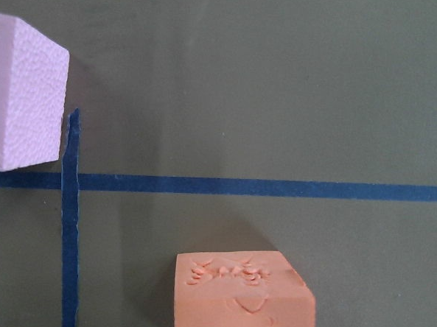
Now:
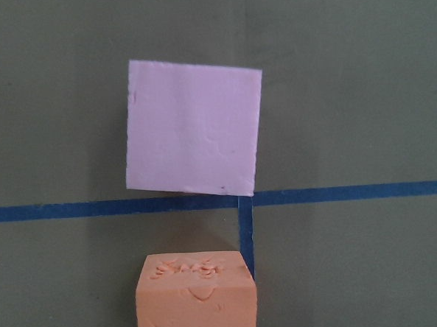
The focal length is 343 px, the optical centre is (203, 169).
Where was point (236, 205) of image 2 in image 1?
[59, 187]
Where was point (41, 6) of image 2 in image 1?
out of view
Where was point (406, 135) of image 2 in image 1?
[267, 125]
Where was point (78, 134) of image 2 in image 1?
out of view
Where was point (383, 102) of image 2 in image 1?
[242, 83]
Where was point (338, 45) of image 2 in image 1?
[190, 10]
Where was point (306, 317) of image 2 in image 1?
[137, 322]
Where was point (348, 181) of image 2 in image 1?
[195, 172]
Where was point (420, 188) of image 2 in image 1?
[281, 188]
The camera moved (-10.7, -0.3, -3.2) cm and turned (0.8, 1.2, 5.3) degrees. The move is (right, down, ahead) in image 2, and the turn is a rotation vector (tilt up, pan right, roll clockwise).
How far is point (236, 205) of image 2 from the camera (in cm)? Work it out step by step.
Match in image 1: (59, 187)
Lens distortion: small
With the camera's turn undone = (59, 187) rotated by (-0.8, -1.2, -5.3) degrees = (53, 206)
Disparity in x = 53 - 236 = -183 px
Pixels from centre = 53 - 203 = -150 px
Depth = (focal length * move right - pixels from centre * move ahead) / disparity = (343 * (-10.7) - (-150) * (-3.2)) / (-183) = (-3670.1 - 480) / (-183) = -4150.1 / (-183) = 22.7 cm
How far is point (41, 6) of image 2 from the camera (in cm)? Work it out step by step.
Match in image 1: out of view, so can't triangulate
Depth ~ 20.6 cm
